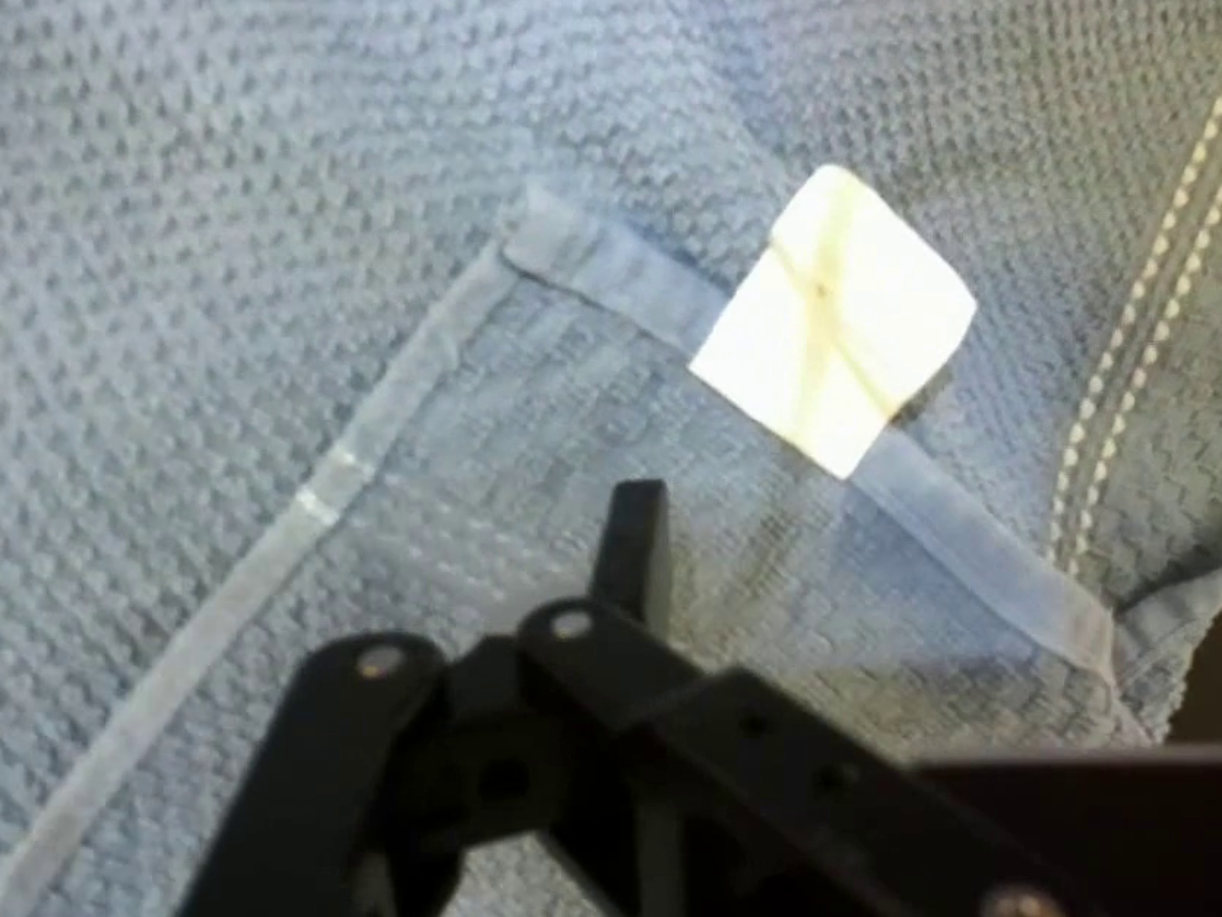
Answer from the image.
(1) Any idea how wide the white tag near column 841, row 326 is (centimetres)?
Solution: 3.5 cm.
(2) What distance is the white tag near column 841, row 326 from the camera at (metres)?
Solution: 0.179 m.
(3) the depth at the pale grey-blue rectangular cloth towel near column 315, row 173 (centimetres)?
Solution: 17.0 cm.
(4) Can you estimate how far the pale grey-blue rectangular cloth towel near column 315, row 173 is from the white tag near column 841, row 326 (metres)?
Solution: 0.088 m.
